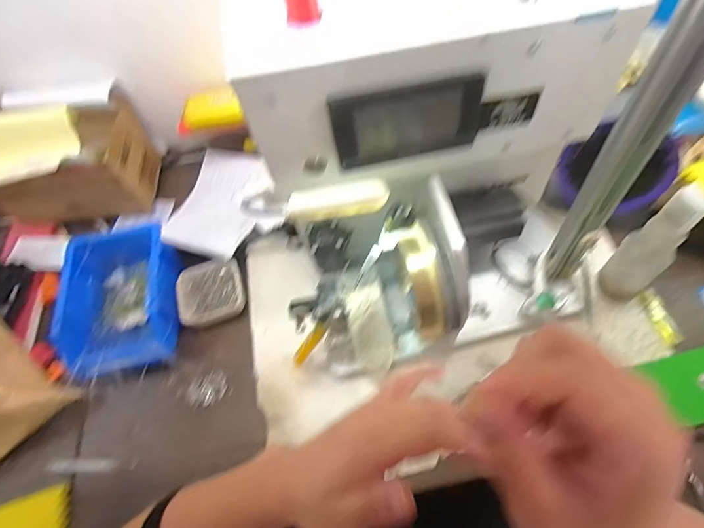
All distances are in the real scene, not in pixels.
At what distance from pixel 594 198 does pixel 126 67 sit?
639 mm

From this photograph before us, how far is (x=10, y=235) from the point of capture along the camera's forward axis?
0.70 meters

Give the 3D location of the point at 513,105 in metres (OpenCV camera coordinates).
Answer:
(0.152, -0.149, 0.380)

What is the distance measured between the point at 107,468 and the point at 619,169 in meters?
0.64

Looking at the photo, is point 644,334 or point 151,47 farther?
point 151,47

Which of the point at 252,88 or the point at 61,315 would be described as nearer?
the point at 252,88

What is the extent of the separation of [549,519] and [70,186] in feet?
2.21

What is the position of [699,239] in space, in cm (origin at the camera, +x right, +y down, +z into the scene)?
(50.0, -3.6, 55.3)

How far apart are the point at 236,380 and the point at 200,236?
0.804 feet

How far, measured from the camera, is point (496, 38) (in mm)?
321

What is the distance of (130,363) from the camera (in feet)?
1.82

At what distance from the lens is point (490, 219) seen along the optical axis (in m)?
0.51

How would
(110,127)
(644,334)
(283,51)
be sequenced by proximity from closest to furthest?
(283,51)
(644,334)
(110,127)

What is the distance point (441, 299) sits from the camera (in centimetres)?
38.7

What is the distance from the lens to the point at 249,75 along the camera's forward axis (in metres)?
0.31

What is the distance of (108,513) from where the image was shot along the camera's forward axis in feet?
1.66

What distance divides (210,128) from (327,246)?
29.1 cm

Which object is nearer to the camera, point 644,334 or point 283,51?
point 283,51

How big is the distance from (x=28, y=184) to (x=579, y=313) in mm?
728

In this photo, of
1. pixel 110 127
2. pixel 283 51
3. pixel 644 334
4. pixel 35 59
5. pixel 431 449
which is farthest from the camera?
pixel 35 59

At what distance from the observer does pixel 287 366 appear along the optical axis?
0.55 meters

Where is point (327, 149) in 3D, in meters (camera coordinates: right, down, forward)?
(-0.020, -0.106, 0.393)

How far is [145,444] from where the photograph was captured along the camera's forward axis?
0.53 metres
